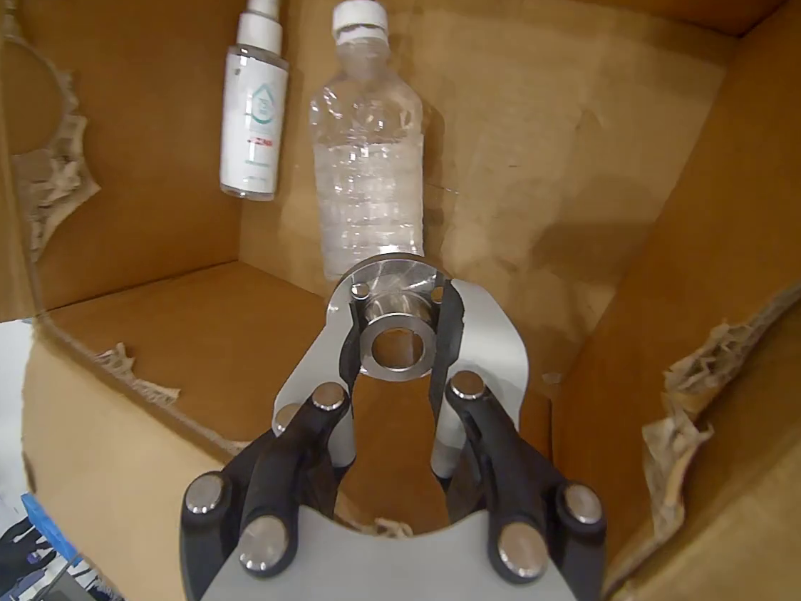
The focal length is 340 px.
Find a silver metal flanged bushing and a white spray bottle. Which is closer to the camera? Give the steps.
Silver metal flanged bushing: at (393, 348), depth ≈ 14.1 cm
White spray bottle: at (254, 126), depth ≈ 22.8 cm
Compare the depths: 14.1 < 22.8
Answer: silver metal flanged bushing
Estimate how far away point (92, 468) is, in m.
0.159
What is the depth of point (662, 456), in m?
0.084
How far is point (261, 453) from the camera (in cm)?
7.5
